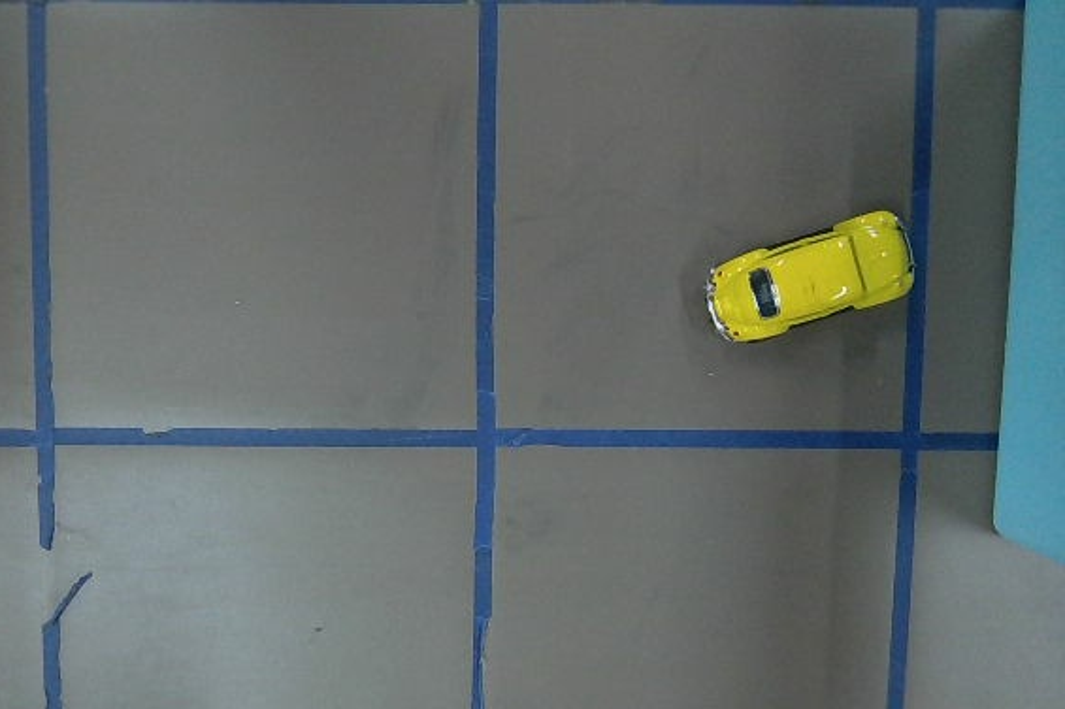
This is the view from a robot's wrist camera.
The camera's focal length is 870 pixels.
distance camera to the car @ (x=849, y=264)	446 mm
the car @ (x=849, y=264) max extent	108 mm
the car @ (x=849, y=264) real width	43 mm
